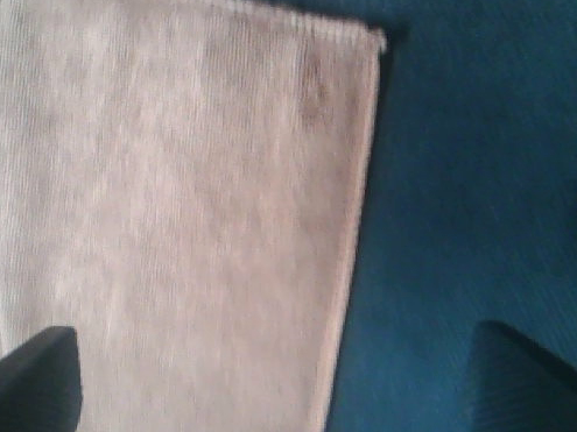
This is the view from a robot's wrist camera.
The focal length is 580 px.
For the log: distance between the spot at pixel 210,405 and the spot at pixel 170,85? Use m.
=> Best guess: 0.126 m.
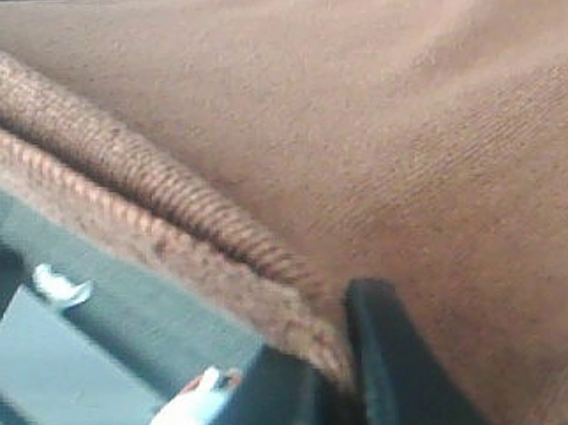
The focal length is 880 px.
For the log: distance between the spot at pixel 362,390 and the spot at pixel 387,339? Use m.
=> Best guess: 0.007 m.
